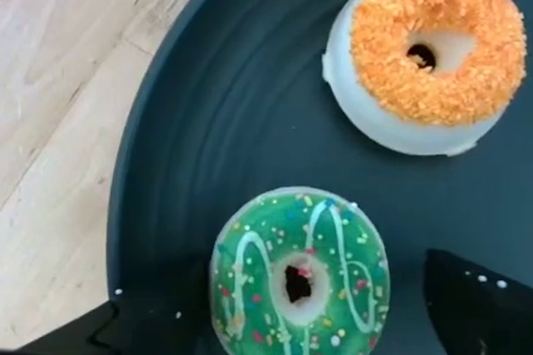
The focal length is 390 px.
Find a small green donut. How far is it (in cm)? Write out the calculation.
Position in the image: (297, 288)
Opposite edges: (209, 288), (389, 288)
Span in pixels = 389 - 209 = 180 px
Physical span ~ 4.4 cm
Distance = focal length * physical span / span in pixels = 390 * 4.4 / 180 = 9.5 cm
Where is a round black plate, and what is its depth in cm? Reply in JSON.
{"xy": [188, 116], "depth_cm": 10.1}
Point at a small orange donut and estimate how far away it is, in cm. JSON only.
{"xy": [425, 60], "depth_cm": 10.0}
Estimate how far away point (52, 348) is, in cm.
5.7
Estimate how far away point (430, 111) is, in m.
0.092
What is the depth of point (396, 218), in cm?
10.9
